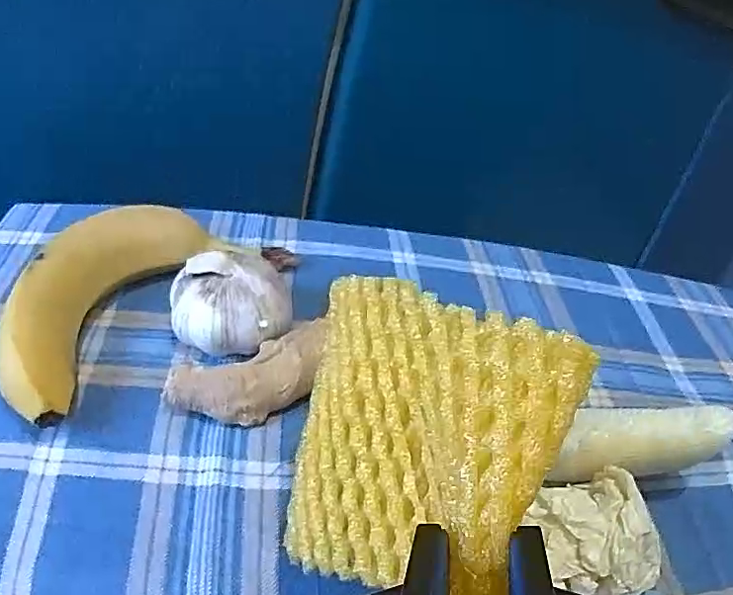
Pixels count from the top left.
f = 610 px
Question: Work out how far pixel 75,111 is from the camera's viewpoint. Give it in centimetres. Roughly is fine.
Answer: 40 centimetres

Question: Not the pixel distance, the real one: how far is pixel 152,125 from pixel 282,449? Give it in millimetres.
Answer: 304 millimetres

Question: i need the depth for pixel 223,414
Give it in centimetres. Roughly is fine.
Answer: 23 centimetres

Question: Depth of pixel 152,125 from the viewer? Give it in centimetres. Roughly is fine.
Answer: 43 centimetres

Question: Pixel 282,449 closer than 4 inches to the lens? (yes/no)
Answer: no

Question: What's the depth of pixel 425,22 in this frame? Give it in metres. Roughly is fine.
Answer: 0.45 metres

